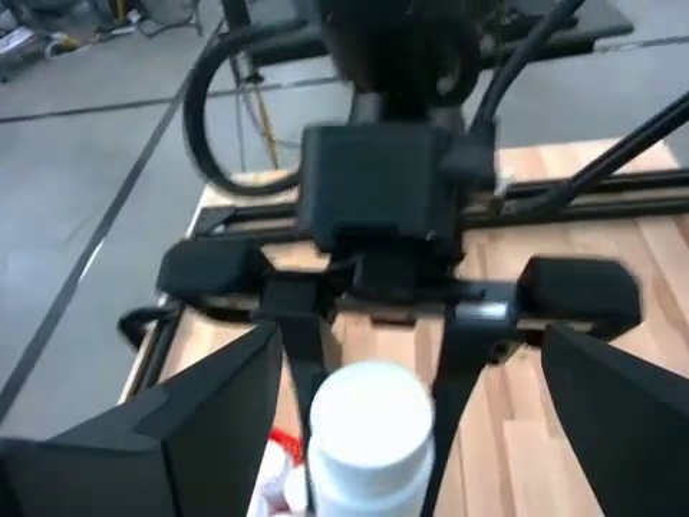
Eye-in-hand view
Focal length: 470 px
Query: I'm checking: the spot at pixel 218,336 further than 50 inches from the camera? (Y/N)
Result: N.
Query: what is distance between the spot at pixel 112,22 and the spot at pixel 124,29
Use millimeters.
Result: 99 millimeters.
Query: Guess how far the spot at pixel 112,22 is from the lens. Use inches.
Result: 148.0 inches.
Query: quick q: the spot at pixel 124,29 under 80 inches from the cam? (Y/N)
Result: N.
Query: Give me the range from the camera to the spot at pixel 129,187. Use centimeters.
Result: 241.3 centimeters.
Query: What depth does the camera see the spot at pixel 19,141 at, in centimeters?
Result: 295.4 centimeters.
